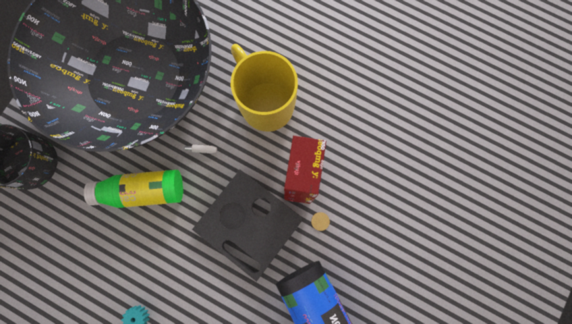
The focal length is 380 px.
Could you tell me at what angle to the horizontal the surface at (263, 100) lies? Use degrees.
0°

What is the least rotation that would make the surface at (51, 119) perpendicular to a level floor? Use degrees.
33°

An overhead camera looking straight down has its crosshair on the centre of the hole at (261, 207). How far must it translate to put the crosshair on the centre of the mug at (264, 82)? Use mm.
142 mm

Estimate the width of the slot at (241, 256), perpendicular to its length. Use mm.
15 mm

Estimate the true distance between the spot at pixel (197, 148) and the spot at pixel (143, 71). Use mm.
141 mm

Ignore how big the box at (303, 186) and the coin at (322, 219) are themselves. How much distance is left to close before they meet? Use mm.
14 mm

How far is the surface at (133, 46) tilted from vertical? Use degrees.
90°

